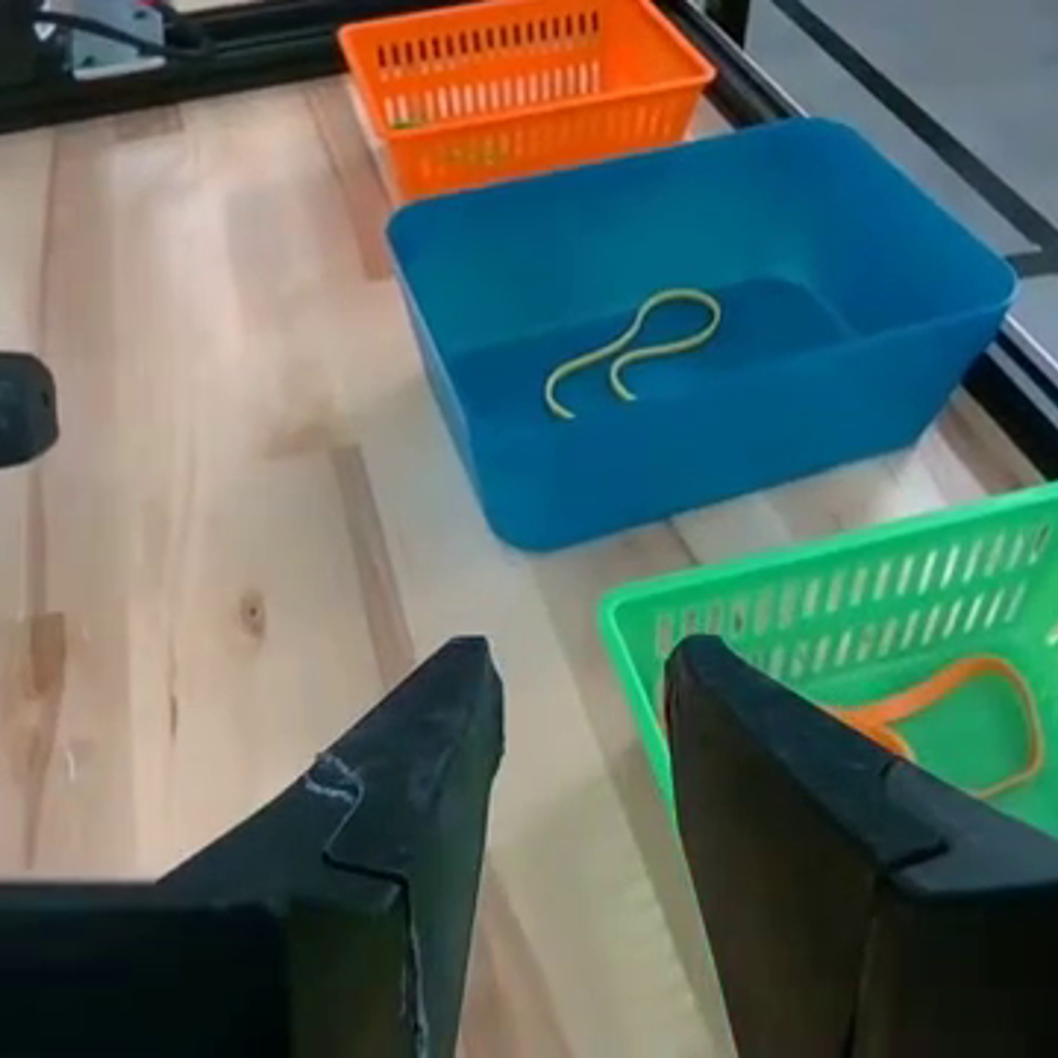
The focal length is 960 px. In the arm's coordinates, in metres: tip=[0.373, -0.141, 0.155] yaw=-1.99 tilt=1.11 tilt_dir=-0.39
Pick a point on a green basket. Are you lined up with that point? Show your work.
Green basket: pixel (950, 692)
Going straight down, the gripper lands at: (578, 1056)
Gap right in the picture ≈ 0.113 m
Gap up in the picture ≈ 0.093 m
Picture right, in the arm's axes = (cos(yaw), sin(yaw)) = (cos(-1.99), sin(-1.99)) = (-0.407, -0.913)
Picture up, in the arm's axes = (-sin(yaw), cos(yaw)) = (0.913, -0.407)
Move = gap right × picture right + gap up × picture up = 0.113 × (-0.407, -0.913) + 0.093 × (0.913, -0.407) = (0.039, -0.141) m
Goal = tip + move = (0.373, -0.141) + (0.039, -0.141) = (0.412, -0.282) m
Distance to move = √(0.039² + (-0.141)²) = 0.146 m
Lined up (within 0.02 m)? 0.146 ≥ 0.02, so no
